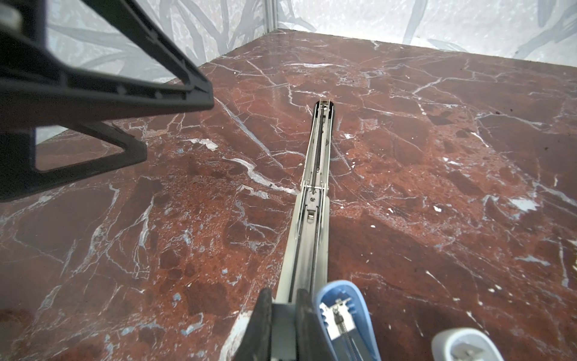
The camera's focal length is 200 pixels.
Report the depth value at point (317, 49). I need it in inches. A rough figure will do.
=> 19 inches, roughly.
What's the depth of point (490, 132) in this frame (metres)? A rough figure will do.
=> It's roughly 0.25 metres from the lens.
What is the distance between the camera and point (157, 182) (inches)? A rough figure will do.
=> 9 inches.
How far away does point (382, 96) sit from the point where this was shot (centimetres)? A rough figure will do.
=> About 32 centimetres from the camera.
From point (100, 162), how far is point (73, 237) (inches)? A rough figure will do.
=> approx 4 inches
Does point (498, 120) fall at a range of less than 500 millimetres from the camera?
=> Yep.
